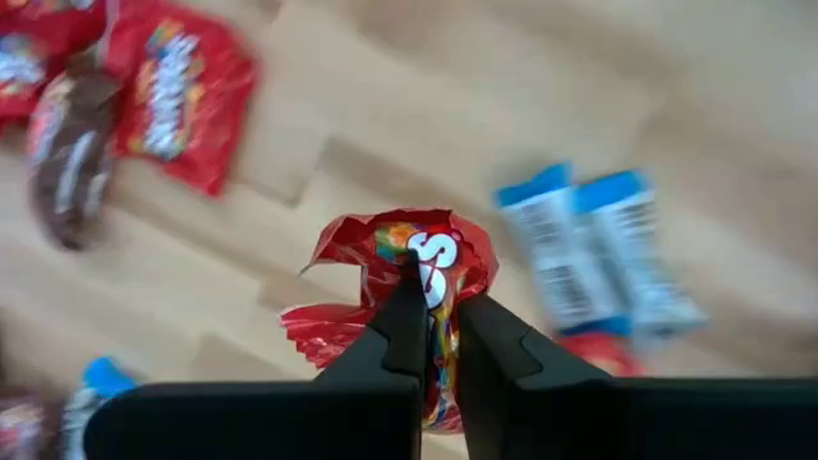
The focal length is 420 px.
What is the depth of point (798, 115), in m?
0.183
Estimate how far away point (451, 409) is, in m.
0.094
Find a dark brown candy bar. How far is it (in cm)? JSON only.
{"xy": [72, 120], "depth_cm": 19.0}
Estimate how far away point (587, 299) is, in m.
0.195
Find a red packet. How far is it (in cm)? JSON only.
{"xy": [171, 51], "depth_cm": 19.0}
